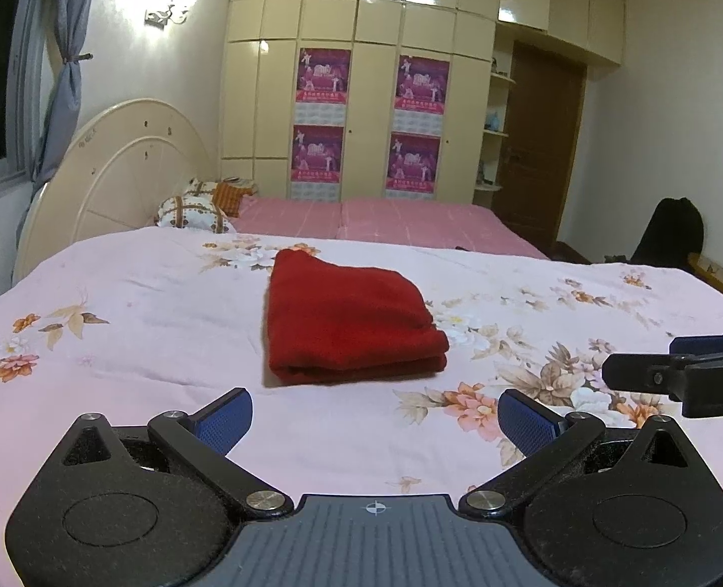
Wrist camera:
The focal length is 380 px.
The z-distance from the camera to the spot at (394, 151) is 2.65 metres.
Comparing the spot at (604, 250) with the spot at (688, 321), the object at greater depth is the spot at (604, 250).
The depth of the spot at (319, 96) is 2.43 metres.
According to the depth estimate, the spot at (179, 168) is 1.84 metres from the camera.
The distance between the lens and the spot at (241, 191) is 2.13 metres.
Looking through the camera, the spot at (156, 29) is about 1.29 metres away.
